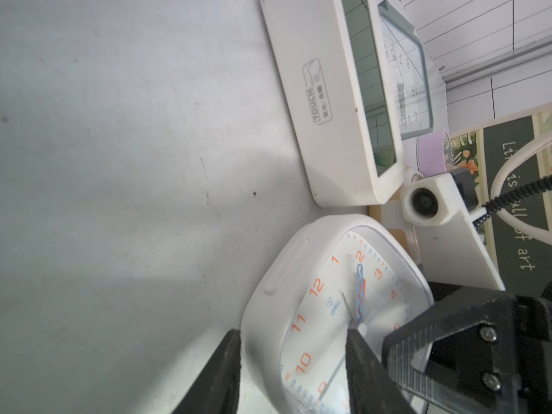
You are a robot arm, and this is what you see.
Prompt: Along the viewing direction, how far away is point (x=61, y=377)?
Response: Somewhere near 0.072 metres.

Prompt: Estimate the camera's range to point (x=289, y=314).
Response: Looks like 0.090 metres.

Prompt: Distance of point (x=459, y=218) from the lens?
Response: About 0.147 metres from the camera.

